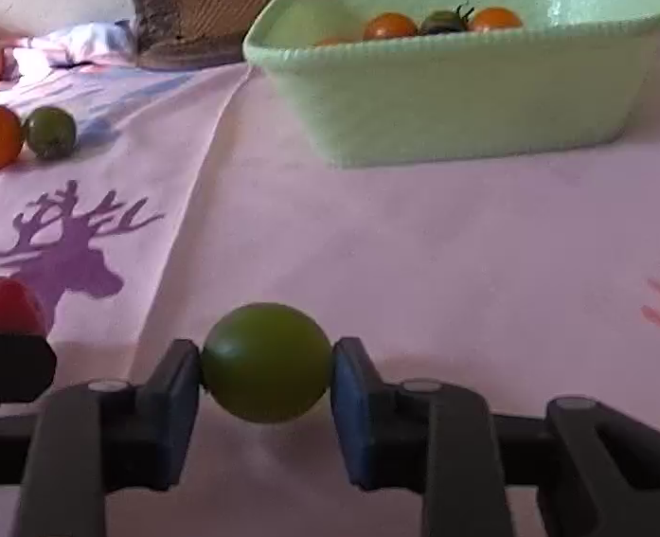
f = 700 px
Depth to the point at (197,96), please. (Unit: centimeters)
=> 38.5
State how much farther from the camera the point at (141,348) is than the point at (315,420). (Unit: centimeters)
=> 2.8
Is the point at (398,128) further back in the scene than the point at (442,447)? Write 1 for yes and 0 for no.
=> 1
